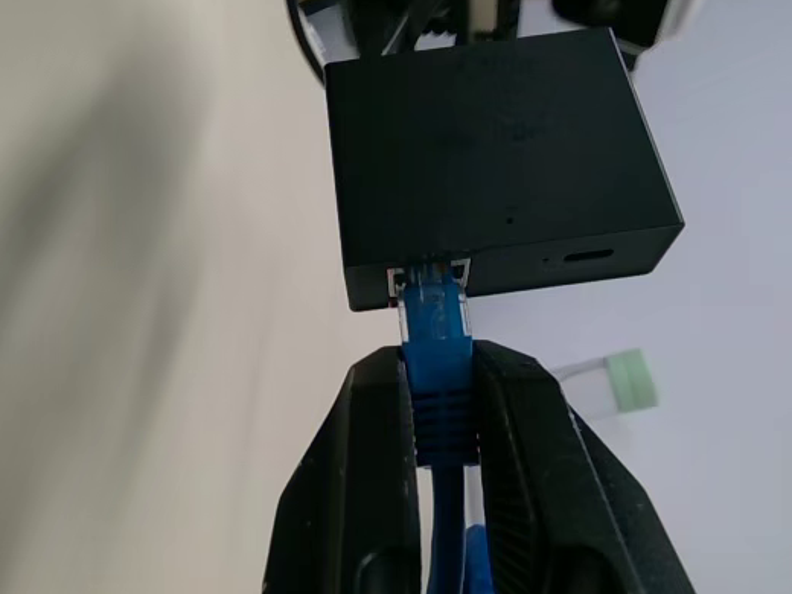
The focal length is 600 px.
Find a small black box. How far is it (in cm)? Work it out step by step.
Location: (503, 156)
Opposite edges: (336, 188), (654, 146)
Size in the image = sqrt((654 - 336)^2 + (188 - 146)^2) = 321 px
True size ≈ 5.7 cm
Distance = focal length * true size / size in the image = 600 * 5.7 / 321 = 10.7 cm
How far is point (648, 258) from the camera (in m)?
0.107
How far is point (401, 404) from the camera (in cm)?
7.3
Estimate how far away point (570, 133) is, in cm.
10.8
